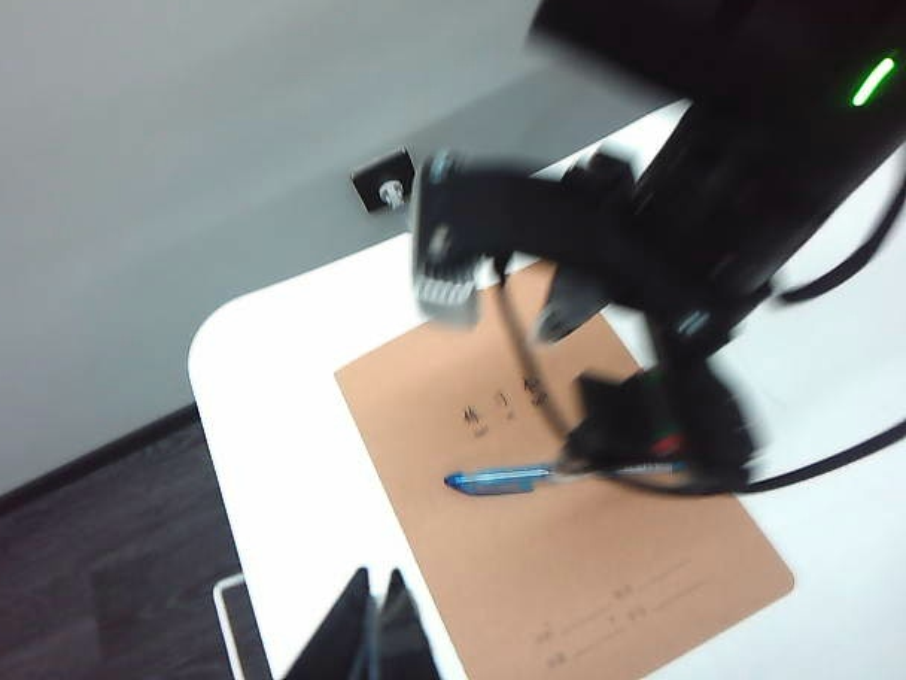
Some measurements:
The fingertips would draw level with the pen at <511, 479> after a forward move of 9.8 inches.
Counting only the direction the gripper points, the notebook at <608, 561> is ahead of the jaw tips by 8.0 inches.
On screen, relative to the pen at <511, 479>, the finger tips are lower.
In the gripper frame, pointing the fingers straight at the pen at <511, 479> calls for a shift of 1.9 inches to the right and 7.9 inches down.
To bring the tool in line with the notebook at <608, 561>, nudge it right.
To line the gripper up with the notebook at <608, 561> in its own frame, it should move 4.0 inches to the right and 8.7 inches down.
